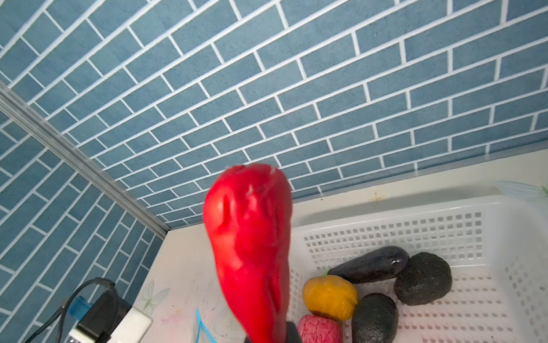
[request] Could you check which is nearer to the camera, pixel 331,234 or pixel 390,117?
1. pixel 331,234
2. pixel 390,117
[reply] 1
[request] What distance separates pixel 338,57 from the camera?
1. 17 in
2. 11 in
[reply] 1
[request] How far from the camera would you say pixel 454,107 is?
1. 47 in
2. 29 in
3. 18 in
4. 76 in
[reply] 3
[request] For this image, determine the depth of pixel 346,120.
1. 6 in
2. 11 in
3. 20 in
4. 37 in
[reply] 3
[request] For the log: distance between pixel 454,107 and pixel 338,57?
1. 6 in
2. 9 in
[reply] 2
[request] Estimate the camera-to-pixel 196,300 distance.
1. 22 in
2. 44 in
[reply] 1
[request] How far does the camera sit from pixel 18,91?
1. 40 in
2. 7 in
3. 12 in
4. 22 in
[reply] 4
